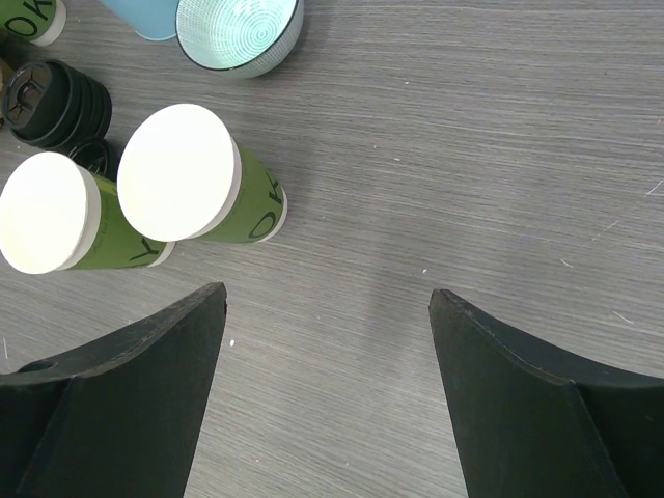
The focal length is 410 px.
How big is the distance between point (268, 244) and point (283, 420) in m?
0.144

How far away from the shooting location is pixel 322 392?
1.041 feet

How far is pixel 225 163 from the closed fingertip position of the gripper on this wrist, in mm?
132

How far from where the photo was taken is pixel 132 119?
415mm

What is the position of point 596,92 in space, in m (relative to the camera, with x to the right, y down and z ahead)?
(0.185, -0.110, 0.283)

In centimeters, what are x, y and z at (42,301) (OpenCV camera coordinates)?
(-30.7, 5.6, 42.4)

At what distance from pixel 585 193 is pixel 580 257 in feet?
0.147

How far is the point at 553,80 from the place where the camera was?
29.3 centimetres

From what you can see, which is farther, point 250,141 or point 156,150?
point 250,141

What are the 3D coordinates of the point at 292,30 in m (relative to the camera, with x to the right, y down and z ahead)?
(-0.032, -0.168, 0.310)

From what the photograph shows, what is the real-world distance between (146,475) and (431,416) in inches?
9.48

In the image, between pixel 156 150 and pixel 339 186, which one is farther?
pixel 339 186

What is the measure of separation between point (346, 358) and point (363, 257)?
3.12 inches

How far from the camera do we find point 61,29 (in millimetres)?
465

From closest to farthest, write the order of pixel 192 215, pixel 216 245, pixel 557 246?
pixel 192 215, pixel 557 246, pixel 216 245

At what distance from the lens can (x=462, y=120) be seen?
1.016 ft

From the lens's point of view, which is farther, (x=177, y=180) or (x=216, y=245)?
(x=216, y=245)

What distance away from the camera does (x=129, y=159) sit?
0.266 metres

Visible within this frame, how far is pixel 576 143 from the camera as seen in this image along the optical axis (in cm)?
28.3

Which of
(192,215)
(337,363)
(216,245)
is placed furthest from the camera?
(216,245)

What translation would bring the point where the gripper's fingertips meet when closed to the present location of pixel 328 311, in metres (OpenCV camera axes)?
(-0.001, 0.032, 0.175)

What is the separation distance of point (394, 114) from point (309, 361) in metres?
0.210

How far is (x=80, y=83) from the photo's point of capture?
1.270ft

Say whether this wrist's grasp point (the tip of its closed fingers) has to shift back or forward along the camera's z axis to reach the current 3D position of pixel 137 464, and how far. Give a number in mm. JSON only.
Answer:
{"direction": "back", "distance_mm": 65}

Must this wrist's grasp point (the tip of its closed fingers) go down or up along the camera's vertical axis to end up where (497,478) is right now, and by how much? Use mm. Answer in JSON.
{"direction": "down", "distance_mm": 33}

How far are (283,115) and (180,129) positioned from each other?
12.3 cm

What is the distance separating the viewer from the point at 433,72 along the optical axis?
12.67 inches
